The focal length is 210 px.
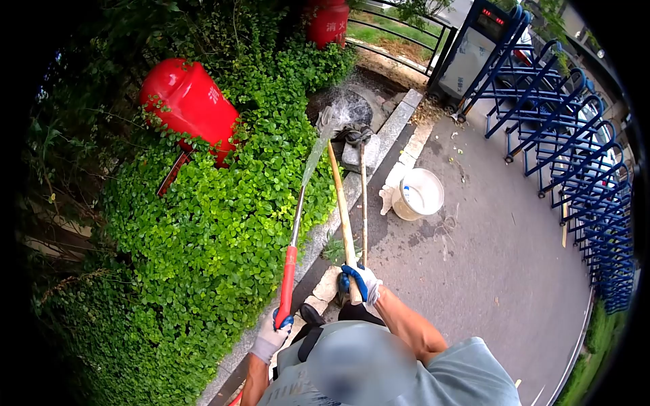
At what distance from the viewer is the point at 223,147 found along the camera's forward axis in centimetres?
113.3

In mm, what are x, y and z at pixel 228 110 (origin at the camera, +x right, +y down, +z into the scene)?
(-619, -614, 1061)

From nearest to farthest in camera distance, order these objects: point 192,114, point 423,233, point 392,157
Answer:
point 192,114, point 423,233, point 392,157

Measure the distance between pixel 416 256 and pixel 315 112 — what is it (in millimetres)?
1317

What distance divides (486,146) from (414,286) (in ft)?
5.167

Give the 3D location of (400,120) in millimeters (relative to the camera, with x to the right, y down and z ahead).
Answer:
(596, -768, 1571)

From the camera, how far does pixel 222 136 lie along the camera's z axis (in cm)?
110.2

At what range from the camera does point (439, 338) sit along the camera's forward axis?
33.6 centimetres

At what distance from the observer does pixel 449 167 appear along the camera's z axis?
1.540 meters

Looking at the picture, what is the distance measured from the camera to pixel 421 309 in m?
1.220

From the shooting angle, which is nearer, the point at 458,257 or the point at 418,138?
the point at 458,257

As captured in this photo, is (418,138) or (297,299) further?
(418,138)

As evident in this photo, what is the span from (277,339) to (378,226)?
1101 millimetres

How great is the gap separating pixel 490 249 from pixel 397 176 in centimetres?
102.0

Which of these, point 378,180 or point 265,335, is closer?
point 265,335

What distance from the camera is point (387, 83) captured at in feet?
5.504

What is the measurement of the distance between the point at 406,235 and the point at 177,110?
1.618 meters

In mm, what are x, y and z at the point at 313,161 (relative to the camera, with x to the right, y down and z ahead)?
(-62, -200, 822)

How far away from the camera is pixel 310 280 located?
4.226ft

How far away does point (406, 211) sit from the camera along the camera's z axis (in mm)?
1265

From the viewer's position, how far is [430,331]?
0.357 metres

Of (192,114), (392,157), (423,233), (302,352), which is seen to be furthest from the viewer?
(392,157)

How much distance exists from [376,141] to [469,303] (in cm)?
139.7
